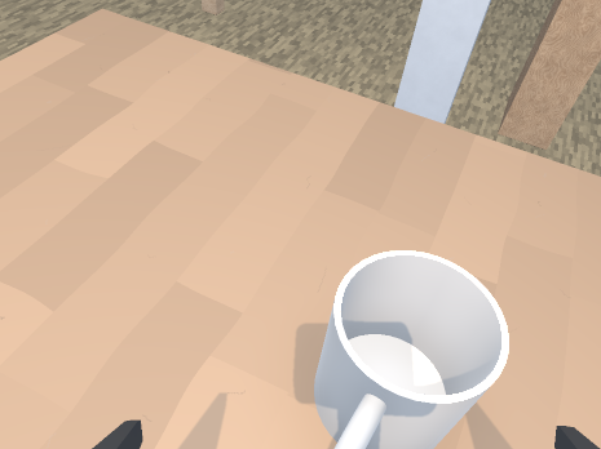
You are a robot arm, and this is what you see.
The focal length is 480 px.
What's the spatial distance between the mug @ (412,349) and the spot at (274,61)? 221 cm.
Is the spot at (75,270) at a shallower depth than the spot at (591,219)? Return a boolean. True
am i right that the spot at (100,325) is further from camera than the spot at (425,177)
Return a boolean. False
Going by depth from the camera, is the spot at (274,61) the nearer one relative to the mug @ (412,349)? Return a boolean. False
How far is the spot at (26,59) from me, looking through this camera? 44 cm.
